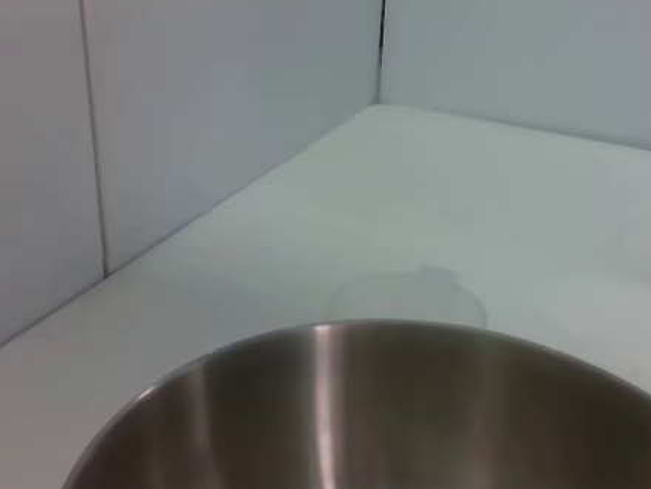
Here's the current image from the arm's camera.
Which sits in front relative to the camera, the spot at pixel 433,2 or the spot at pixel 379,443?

The spot at pixel 379,443 sits closer.

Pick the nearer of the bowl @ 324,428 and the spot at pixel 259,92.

The bowl @ 324,428, it seems.

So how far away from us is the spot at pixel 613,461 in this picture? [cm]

It's about 34.3 centimeters away.

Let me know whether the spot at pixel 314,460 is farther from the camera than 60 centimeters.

no

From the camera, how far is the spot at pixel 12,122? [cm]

It's 46.6 centimeters away.

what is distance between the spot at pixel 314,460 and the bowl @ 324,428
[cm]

Around 1.4 centimeters.

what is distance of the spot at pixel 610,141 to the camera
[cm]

Depth: 79.5 centimeters.

